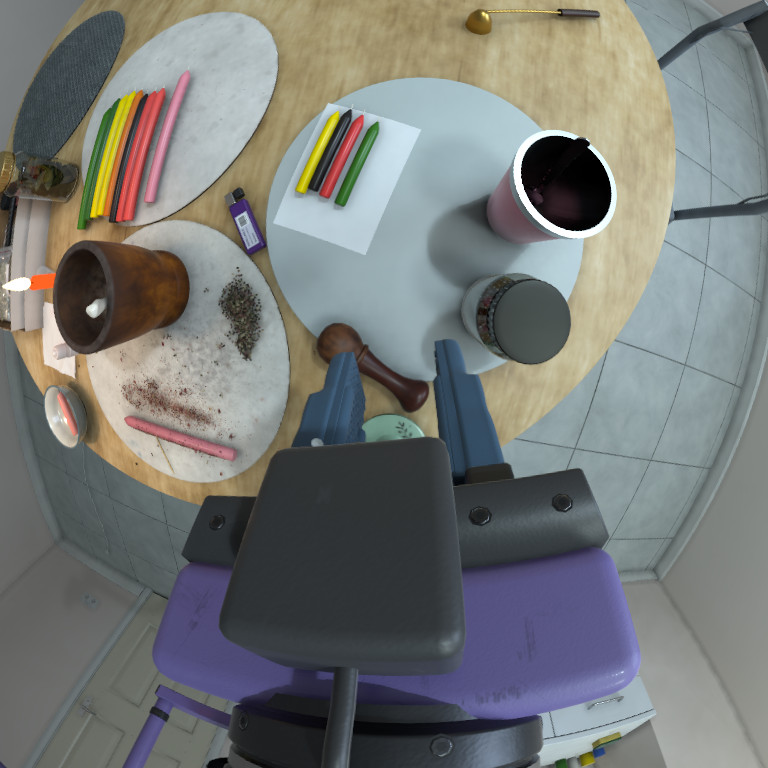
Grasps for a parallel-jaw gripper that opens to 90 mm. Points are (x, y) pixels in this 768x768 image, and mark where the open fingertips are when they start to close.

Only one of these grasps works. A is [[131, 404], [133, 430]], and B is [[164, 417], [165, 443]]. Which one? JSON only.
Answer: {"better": "B", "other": "off_balance"}

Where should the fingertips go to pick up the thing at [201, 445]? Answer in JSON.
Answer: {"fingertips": [[180, 420], [184, 451]]}

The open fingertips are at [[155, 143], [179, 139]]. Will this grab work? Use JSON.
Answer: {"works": true}

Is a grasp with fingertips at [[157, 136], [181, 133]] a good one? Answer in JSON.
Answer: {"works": true}

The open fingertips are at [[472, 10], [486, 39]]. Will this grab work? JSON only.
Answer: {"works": true}

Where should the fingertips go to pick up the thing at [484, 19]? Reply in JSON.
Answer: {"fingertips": [[465, 13], [499, 29]]}

